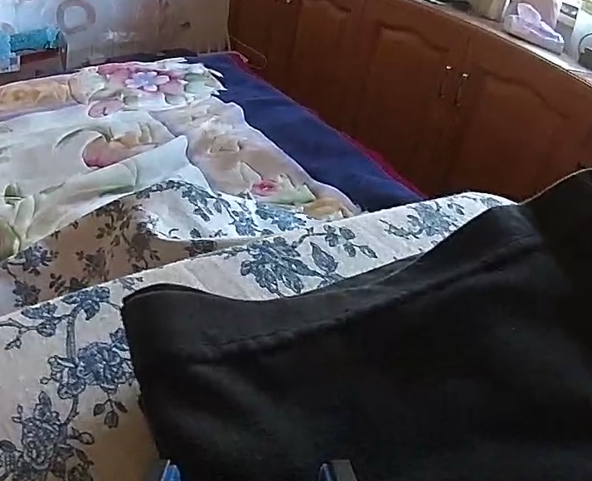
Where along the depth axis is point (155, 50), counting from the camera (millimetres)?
Close to 1827 millimetres.
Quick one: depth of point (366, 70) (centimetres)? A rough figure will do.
I'd say 150 centimetres.
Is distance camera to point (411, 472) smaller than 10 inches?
yes
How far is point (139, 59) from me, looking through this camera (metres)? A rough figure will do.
1.72 metres.
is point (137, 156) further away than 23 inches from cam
yes
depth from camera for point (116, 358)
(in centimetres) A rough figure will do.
It's 17 centimetres away.
